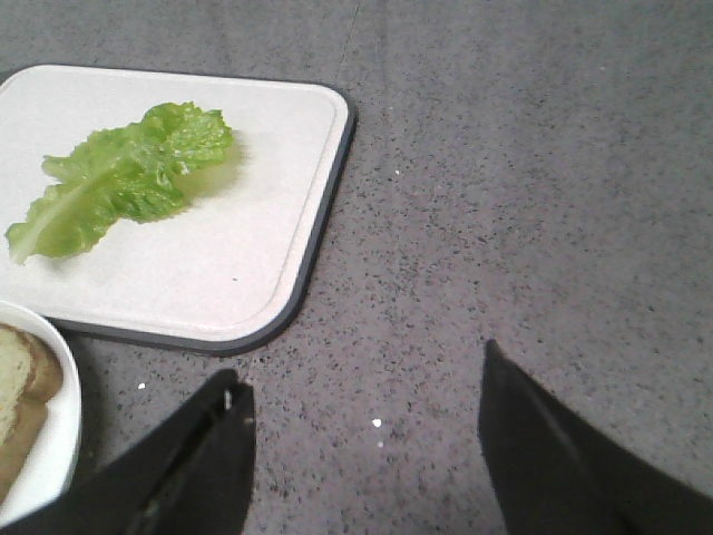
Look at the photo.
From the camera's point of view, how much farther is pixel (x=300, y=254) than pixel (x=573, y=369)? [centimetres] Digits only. 4.8
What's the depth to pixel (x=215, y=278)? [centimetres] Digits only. 32.8
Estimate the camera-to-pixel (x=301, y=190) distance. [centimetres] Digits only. 36.9
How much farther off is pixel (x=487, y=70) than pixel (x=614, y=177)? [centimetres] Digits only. 8.1
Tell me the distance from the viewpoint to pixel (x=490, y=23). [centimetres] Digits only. 49.4
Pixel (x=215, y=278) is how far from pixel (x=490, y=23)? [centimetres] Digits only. 34.3
